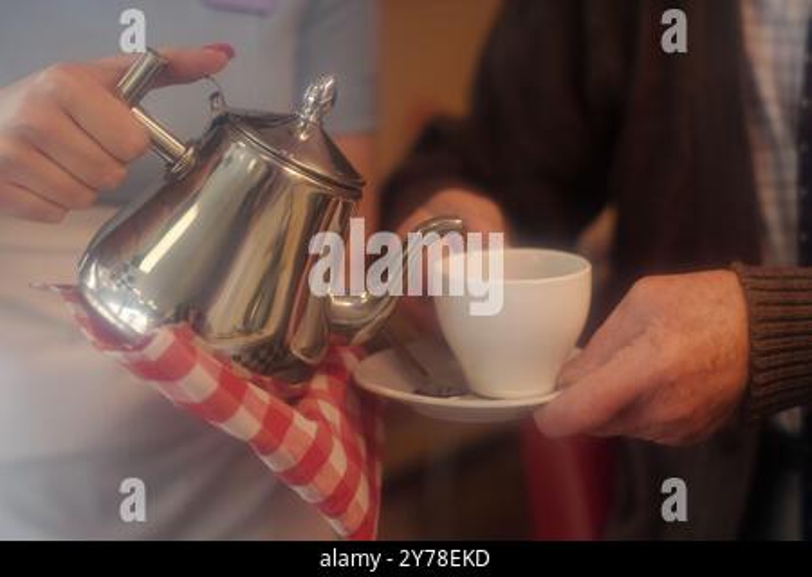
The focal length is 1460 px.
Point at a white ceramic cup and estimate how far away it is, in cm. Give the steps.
Position in the image: (518, 323)
Opposite edges: (466, 377), (578, 256)
Span in pixels = sqrt((578 - 466)**2 + (377 - 256)**2) = 165 px
Actual span ~ 9.1 cm
Distance from the camera = focal length * actual span / span in pixels = 1460 * 9.1 / 165 = 80.5 cm
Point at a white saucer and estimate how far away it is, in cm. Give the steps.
Position in the image: (448, 370)
Opposite edges: (359, 365), (531, 412)
Span in pixels = sqrt((531 - 359)**2 + (412 - 365)**2) = 178 px
Actual span ~ 10.3 cm
Distance from the camera = focal length * actual span / span in pixels = 1460 * 10.3 / 178 = 84.5 cm
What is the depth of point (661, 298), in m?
0.813
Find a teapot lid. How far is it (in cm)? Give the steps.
Position in the image: (304, 137)
Opposite edges: (228, 110), (363, 179)
Span in pixels = sqrt((363 - 228)**2 + (179 - 110)**2) = 152 px
Actual span ~ 8.1 cm
Distance from the camera = focal length * actual span / span in pixels = 1460 * 8.1 / 152 = 77.8 cm
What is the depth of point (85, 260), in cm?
78.1
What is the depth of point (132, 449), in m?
0.843
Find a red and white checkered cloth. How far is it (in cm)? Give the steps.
Position in the image: (267, 421)
Opposite edges: (51, 287), (379, 482)
Span in pixels = sqrt((379 - 51)**2 + (482 - 287)**2) = 382 px
Actual span ~ 20.7 cm
Distance from the camera = focal length * actual span / span in pixels = 1460 * 20.7 / 382 = 79.1 cm
